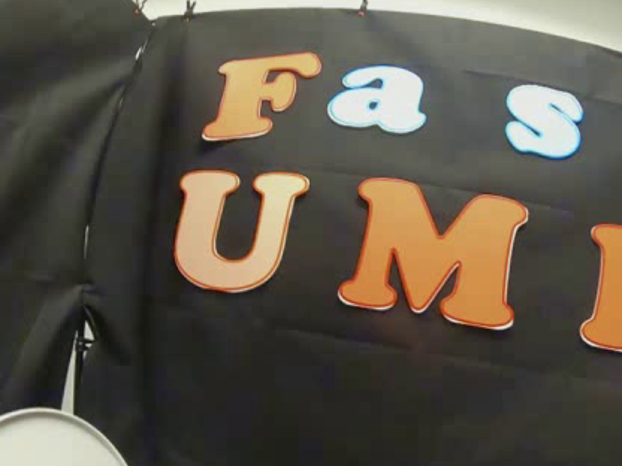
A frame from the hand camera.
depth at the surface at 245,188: 48.2 inches.
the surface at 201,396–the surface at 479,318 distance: 26.7 inches.
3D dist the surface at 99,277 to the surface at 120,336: 8.0 inches.
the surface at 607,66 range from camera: 45.0 inches.
